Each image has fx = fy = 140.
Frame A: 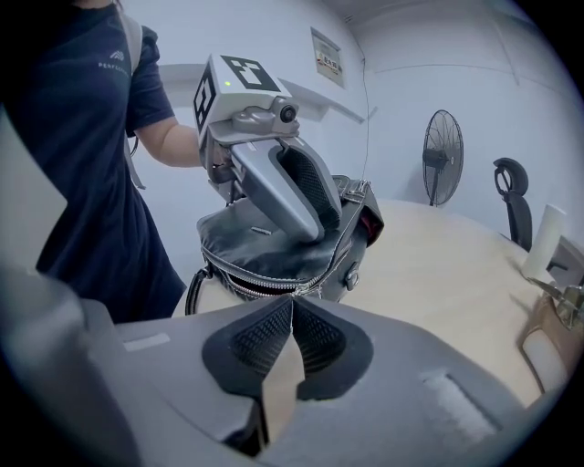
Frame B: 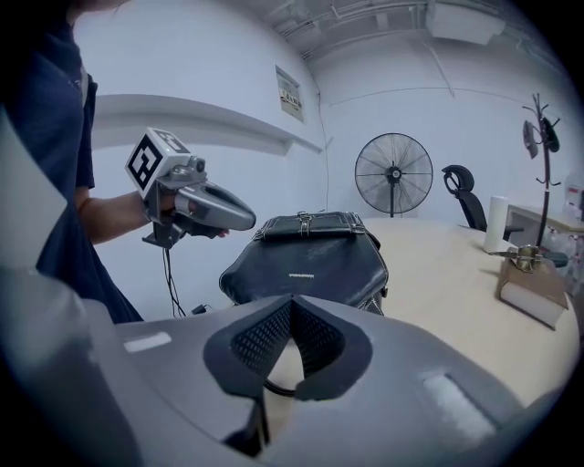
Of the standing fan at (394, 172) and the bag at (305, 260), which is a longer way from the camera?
standing fan

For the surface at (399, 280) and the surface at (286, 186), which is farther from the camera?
surface at (286, 186)

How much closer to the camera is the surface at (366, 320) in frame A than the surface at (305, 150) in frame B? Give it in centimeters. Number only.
127.2

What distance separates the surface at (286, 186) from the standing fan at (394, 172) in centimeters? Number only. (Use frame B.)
104.3

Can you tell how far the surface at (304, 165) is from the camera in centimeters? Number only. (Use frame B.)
133.0

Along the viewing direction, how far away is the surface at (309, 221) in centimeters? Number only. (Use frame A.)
10.4

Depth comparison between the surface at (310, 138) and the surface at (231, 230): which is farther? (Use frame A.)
surface at (310, 138)

